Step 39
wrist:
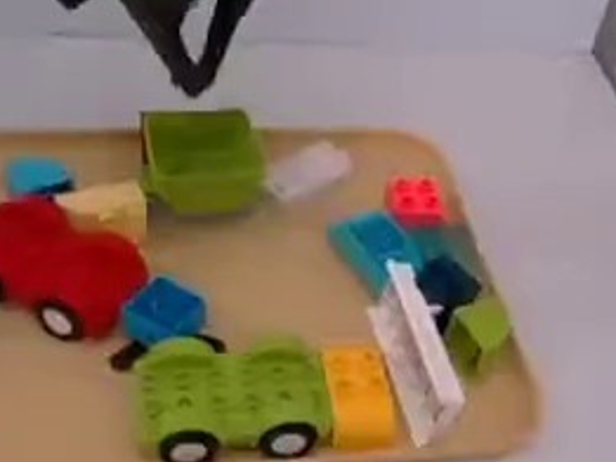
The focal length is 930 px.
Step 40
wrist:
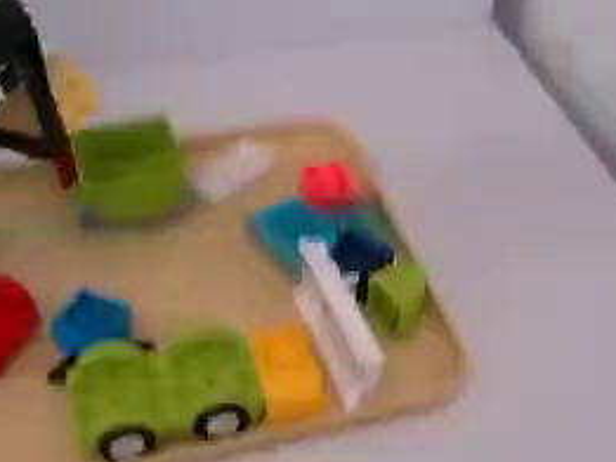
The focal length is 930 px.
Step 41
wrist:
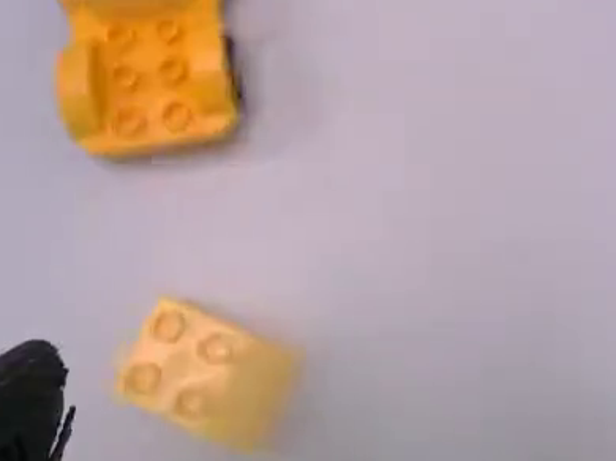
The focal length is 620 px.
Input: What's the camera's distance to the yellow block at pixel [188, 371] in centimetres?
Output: about 17.5 centimeters
